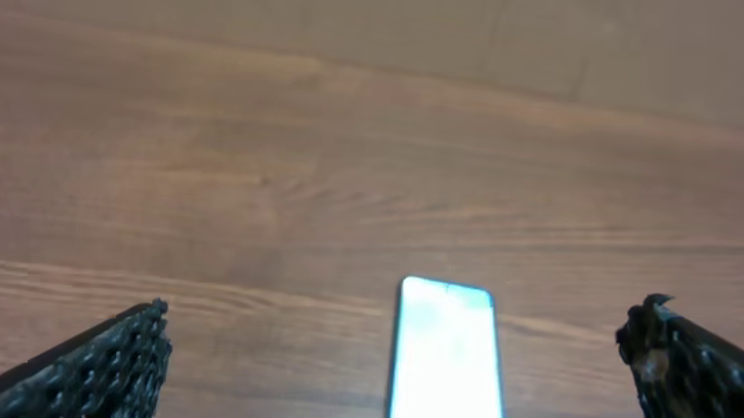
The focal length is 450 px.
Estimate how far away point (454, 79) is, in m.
0.639
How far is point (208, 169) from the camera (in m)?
0.426
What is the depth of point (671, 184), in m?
0.536
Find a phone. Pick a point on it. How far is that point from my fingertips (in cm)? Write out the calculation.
Where the fingertips would meet: at (378, 328), depth ≈ 9.5 cm
Phone: at (444, 364), depth ≈ 32.0 cm
Ahead = object depth - fingertip depth = 32.0 - 9.5 = 22.5 cm
Right of the fingertips ≈ 4.5 cm
Down from the fingertips ≈ 10.6 cm
Total distance = √(ahead² + right² + down²) = √(22.5² + 4.5² + 10.6²) = 25.3 cm
